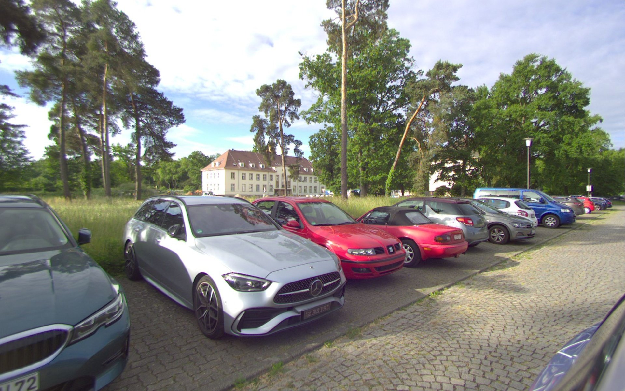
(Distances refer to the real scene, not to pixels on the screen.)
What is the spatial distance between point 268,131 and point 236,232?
54.3 m

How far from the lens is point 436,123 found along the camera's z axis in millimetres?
43944

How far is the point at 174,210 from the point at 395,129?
153ft

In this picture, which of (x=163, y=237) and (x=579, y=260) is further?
(x=579, y=260)

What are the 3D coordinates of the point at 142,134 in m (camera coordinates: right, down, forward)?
(-21.04, -7.05, 40.99)

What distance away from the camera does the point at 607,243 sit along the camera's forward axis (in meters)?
10.3

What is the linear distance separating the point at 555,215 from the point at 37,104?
42.5 meters

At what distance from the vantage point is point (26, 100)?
3080cm

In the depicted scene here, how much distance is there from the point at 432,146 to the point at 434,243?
147 ft

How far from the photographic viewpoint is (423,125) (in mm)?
47857

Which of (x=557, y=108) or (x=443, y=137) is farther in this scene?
(x=557, y=108)

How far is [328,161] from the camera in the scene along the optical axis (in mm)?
75306

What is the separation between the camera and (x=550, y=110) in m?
55.4

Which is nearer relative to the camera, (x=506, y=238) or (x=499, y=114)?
(x=506, y=238)

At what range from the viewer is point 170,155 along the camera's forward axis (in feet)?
150

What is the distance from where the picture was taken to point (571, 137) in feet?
178

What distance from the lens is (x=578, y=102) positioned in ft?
193

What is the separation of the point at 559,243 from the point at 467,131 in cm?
4884

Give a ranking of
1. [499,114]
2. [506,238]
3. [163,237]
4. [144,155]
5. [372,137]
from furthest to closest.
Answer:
[499,114] → [372,137] → [144,155] → [506,238] → [163,237]

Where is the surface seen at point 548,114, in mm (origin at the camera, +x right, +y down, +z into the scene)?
(40318, -12424, 54259)

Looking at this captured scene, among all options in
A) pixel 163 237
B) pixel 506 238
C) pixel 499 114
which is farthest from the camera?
pixel 499 114

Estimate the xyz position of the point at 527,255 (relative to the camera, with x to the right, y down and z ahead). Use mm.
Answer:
(5768, 1627, 8519)

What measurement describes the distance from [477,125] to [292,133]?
31.7 m
